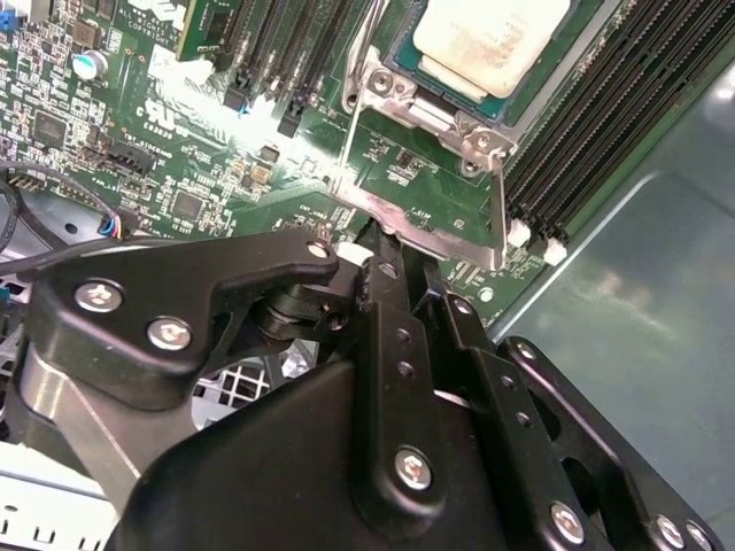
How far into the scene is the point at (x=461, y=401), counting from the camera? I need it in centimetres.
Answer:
9.4 centimeters.
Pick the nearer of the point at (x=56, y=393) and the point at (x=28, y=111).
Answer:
The point at (x=56, y=393).
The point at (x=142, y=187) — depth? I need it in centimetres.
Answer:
19.5 centimeters.
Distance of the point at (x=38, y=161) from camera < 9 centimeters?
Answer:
No.
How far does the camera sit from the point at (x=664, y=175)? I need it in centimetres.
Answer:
18.1 centimeters.
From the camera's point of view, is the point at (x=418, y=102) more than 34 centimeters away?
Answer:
No.
